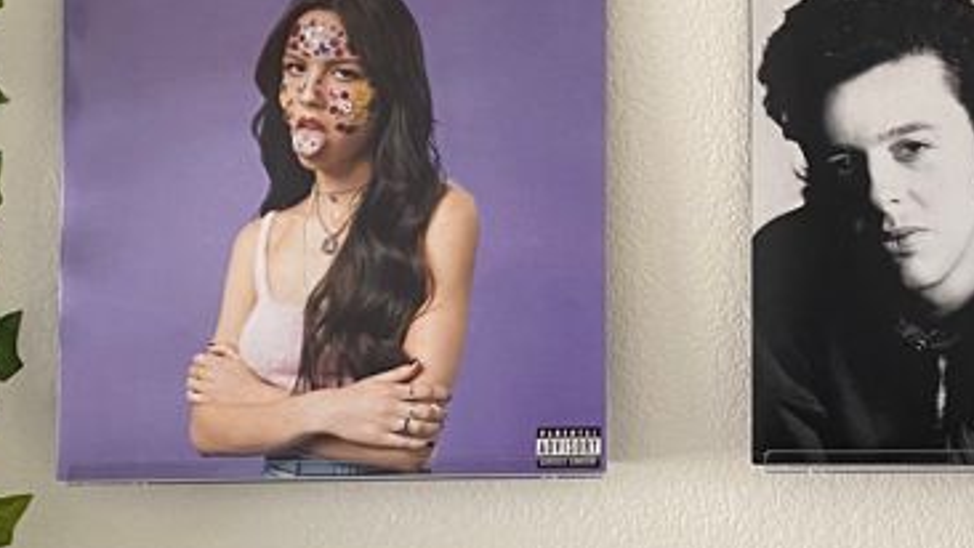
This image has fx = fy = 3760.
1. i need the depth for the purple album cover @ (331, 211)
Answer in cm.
218.3 cm.
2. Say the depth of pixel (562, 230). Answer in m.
2.184 m.
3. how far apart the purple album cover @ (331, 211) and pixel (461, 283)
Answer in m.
0.087 m.
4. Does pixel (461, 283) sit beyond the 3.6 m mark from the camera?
No.
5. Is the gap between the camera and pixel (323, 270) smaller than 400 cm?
Yes.
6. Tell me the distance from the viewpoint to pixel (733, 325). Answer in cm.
221.1 cm.
